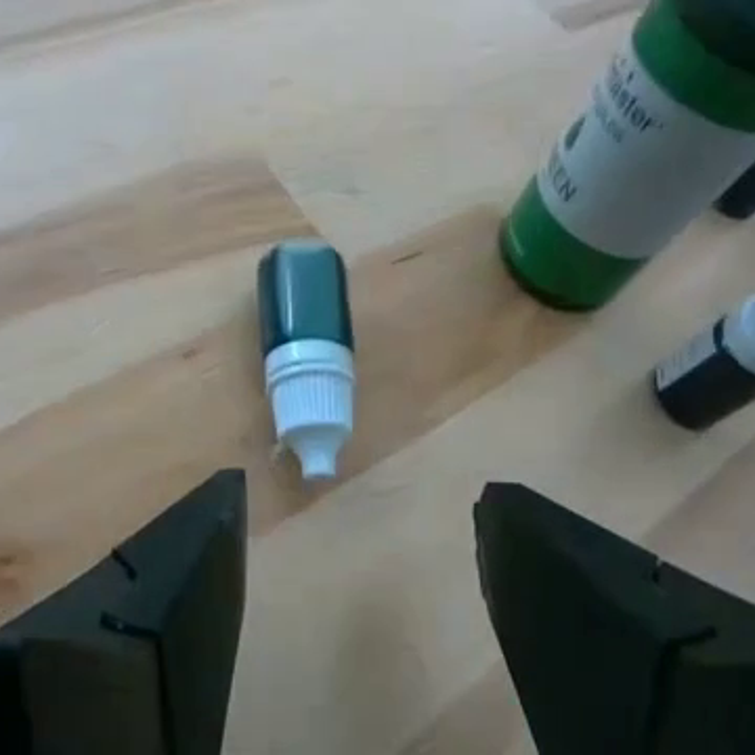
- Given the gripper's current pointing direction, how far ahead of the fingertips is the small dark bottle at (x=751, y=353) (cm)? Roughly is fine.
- 3 cm
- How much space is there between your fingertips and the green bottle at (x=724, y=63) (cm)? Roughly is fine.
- 9 cm
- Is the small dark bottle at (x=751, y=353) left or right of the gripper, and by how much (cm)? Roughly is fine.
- right by 8 cm
